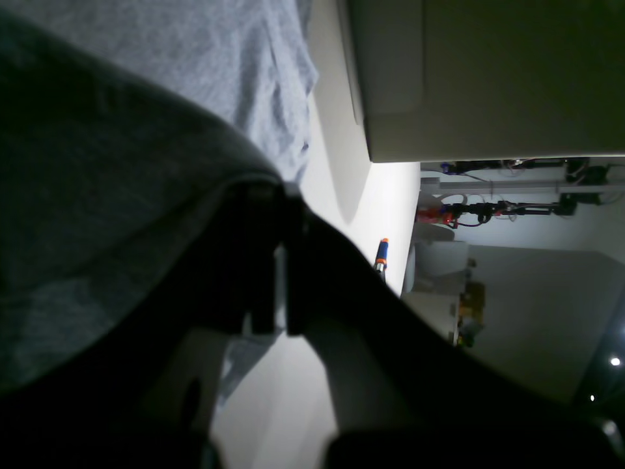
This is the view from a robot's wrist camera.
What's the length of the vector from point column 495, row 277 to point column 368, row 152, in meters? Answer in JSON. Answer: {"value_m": 4.141}
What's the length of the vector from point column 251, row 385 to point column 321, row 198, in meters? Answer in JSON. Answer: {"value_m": 0.256}
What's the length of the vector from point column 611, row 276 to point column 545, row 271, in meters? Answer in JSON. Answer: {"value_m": 0.547}
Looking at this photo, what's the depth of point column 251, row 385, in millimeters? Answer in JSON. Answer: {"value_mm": 337}
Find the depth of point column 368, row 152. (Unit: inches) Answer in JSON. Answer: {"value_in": 29.5}
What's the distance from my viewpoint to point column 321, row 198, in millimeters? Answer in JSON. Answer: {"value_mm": 491}
